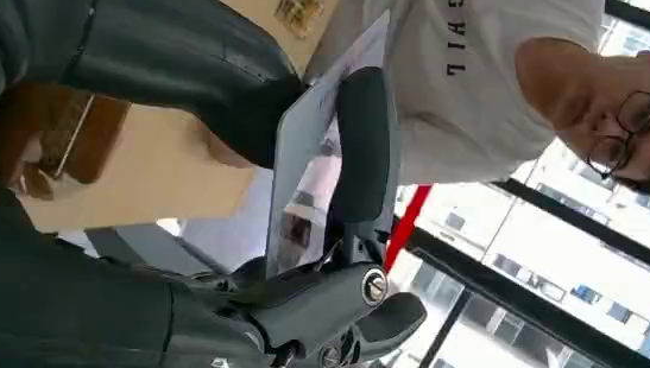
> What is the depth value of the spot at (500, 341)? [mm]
The spot at (500, 341) sits about 3561 mm away.
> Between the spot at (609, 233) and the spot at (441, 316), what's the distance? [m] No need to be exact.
Approximately 1.26 m.
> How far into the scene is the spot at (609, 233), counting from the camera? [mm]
The depth is 3233 mm.
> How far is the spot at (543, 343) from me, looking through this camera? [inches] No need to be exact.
Depth: 136 in.
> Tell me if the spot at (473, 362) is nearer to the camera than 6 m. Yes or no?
yes
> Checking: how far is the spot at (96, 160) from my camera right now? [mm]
Somewhere near 288 mm.
